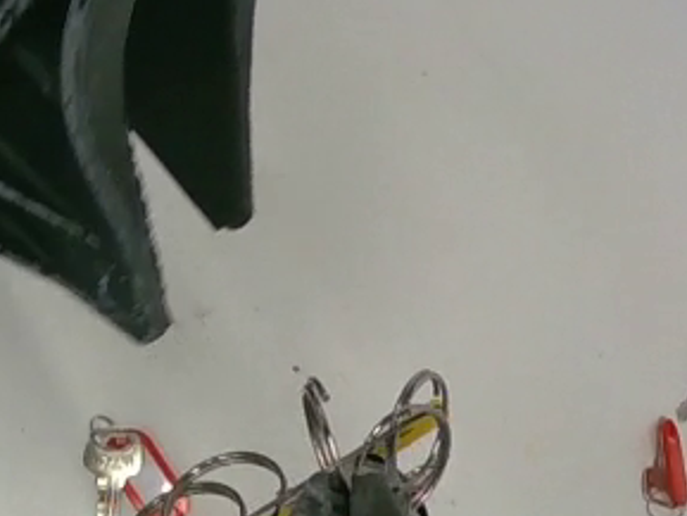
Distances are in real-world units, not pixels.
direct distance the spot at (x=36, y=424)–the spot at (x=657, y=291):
358 mm
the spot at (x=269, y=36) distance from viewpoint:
538 mm
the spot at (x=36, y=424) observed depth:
398 mm
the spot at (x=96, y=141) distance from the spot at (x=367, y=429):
271 mm
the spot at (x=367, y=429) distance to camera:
448 mm
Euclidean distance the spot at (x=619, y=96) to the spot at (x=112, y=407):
387 mm
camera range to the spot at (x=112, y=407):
413 mm
